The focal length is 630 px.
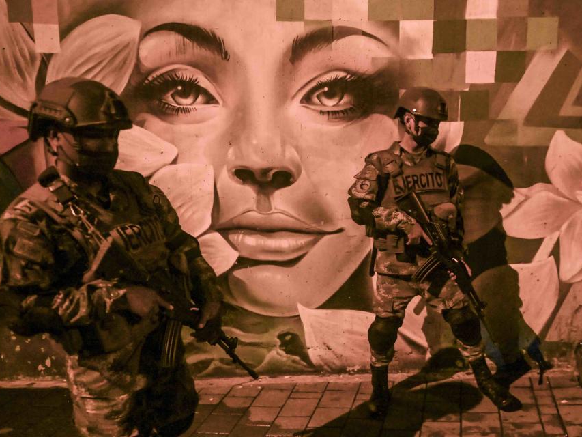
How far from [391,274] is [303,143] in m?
1.24

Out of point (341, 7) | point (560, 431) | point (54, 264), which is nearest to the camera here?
point (54, 264)

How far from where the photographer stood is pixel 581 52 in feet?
14.7

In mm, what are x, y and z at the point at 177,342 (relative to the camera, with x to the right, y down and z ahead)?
(-509, 553, 2822)

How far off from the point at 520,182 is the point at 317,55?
5.81ft

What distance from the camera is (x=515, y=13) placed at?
14.8 feet

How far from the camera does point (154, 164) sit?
490 cm

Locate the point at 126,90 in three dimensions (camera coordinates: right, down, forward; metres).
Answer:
(-1.26, -0.98, 4.84)

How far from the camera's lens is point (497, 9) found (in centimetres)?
450

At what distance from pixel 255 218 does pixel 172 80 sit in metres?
1.23

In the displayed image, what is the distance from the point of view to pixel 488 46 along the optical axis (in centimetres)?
454

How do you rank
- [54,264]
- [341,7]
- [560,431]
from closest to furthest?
[54,264] < [560,431] < [341,7]

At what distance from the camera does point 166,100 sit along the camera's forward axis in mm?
4835

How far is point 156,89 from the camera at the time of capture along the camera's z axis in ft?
15.9

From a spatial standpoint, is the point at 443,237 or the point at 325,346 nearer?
the point at 443,237

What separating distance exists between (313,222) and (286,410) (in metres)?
1.39

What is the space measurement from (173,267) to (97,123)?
78 centimetres

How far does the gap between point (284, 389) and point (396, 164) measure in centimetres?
193

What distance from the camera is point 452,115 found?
460 cm

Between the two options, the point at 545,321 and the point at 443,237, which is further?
the point at 545,321

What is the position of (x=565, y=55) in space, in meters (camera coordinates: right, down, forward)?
(1.97, -1.17, 4.51)

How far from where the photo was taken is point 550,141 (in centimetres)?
458

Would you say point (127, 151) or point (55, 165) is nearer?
point (55, 165)
